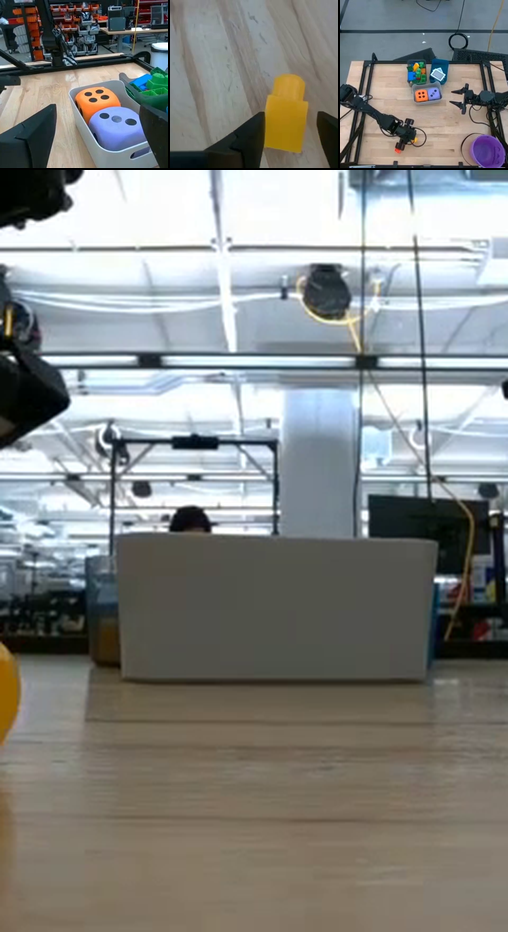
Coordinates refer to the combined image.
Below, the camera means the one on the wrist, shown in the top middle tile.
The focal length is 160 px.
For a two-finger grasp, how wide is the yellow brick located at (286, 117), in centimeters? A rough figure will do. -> 3cm wide.
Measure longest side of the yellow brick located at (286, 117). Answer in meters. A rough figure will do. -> It comes to about 0.05m.
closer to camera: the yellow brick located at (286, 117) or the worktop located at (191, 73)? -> Should be the yellow brick.
